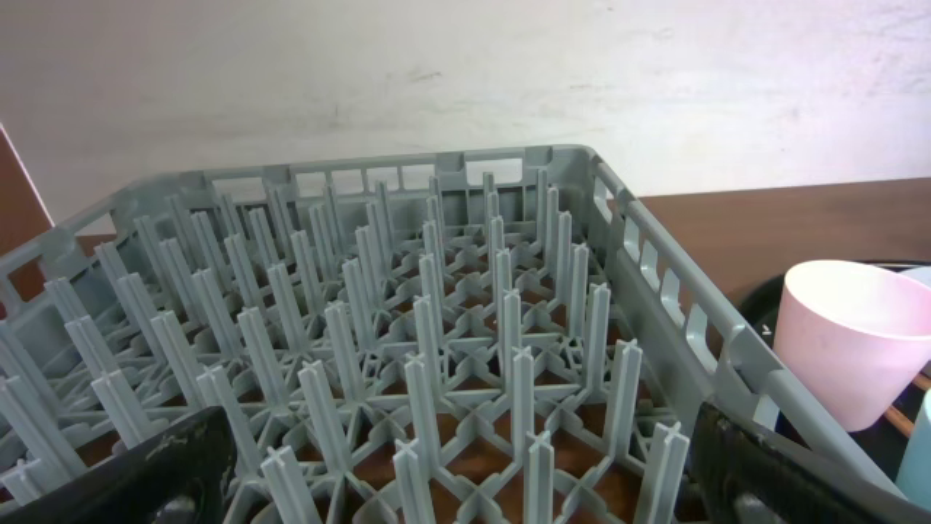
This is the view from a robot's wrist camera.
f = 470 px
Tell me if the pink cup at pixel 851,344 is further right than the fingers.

yes

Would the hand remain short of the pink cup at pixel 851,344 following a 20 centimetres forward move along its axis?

no

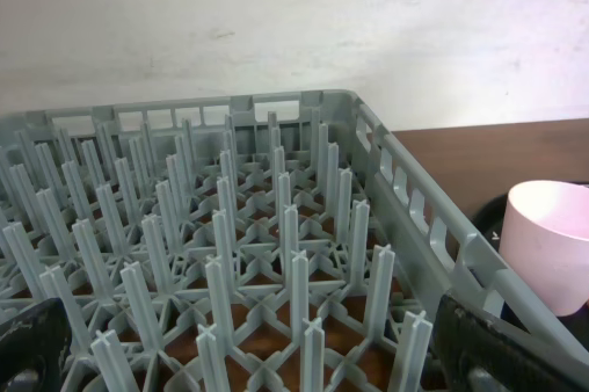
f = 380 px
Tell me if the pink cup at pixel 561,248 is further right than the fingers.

yes

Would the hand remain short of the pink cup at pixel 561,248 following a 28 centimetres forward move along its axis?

no

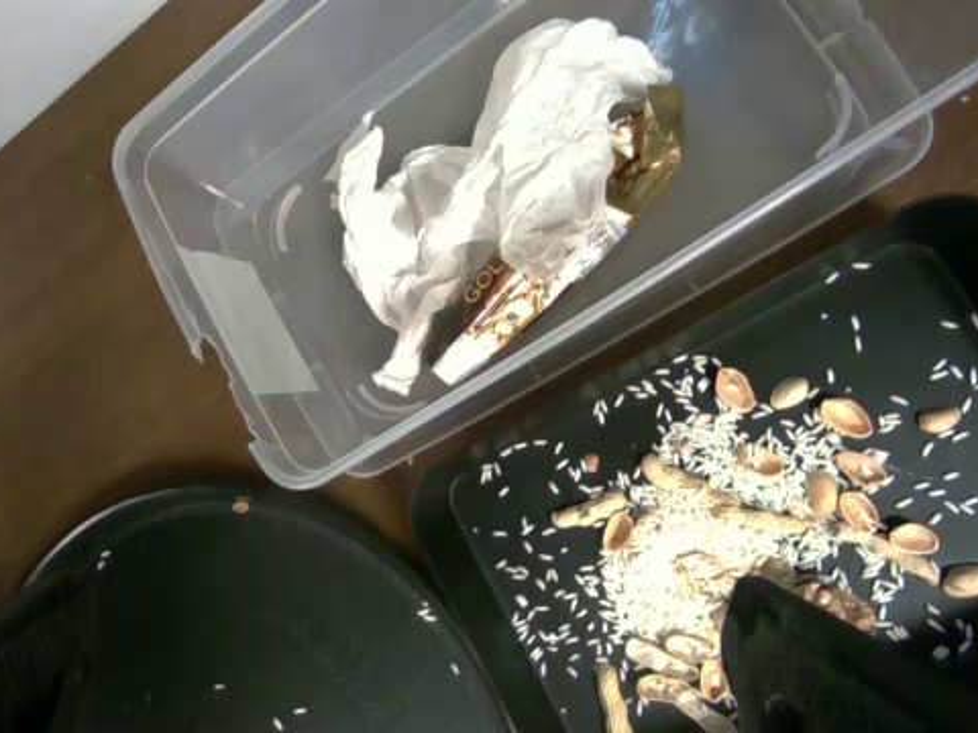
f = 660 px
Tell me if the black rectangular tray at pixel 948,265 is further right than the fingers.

yes

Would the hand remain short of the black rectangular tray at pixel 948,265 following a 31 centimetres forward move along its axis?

no

